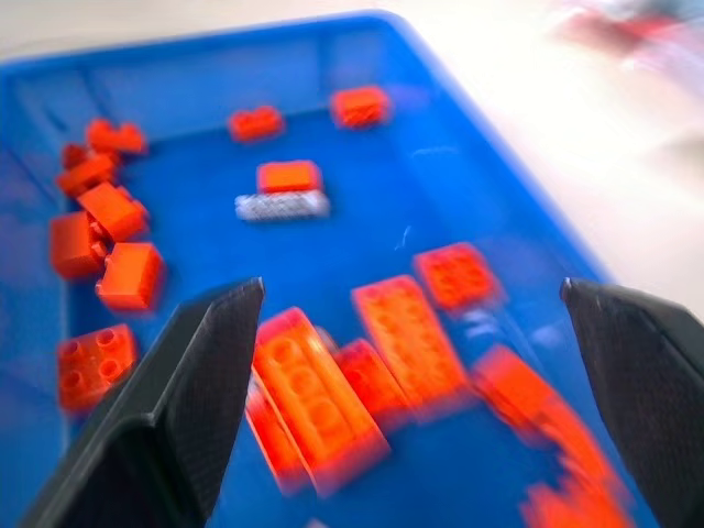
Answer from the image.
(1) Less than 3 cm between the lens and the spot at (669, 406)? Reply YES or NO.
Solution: NO
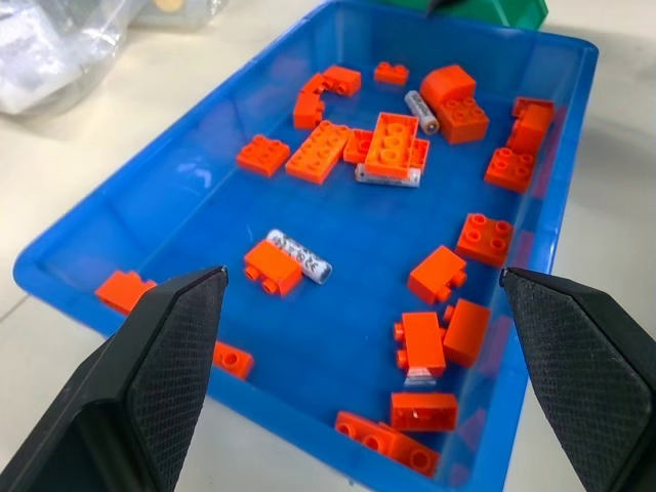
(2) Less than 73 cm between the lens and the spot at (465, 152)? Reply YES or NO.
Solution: YES
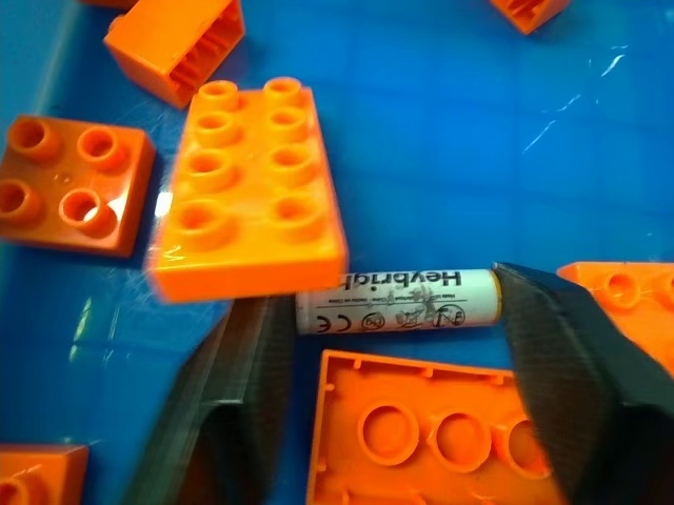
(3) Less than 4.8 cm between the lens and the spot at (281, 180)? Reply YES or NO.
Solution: NO
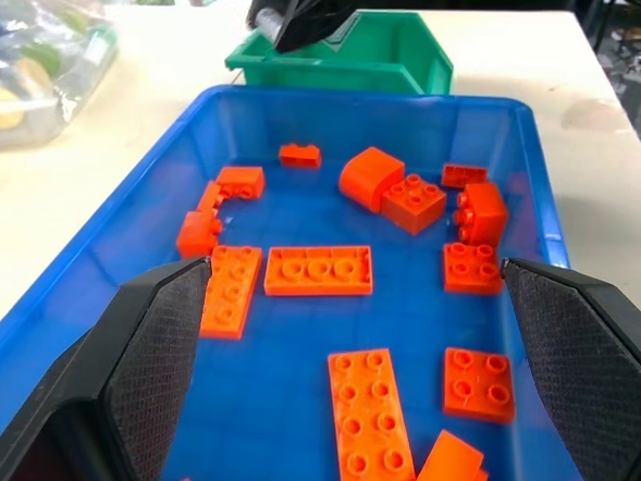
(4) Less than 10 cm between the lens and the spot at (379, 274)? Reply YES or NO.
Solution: NO
